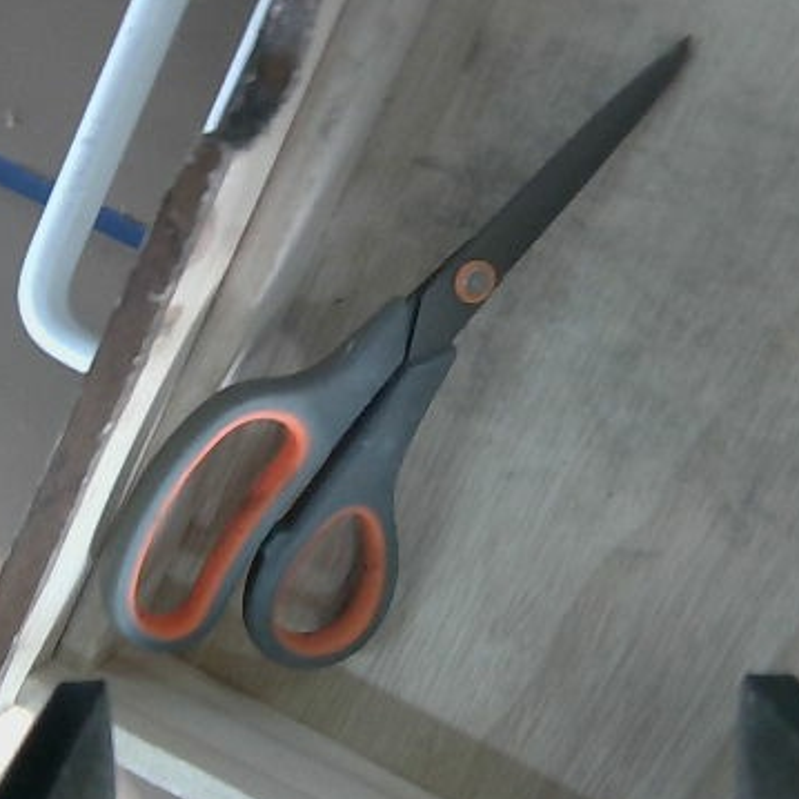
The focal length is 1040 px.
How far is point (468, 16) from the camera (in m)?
0.262
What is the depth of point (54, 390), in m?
0.393
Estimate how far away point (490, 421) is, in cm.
27.2
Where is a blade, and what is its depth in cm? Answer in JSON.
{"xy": [448, 303], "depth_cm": 25.0}
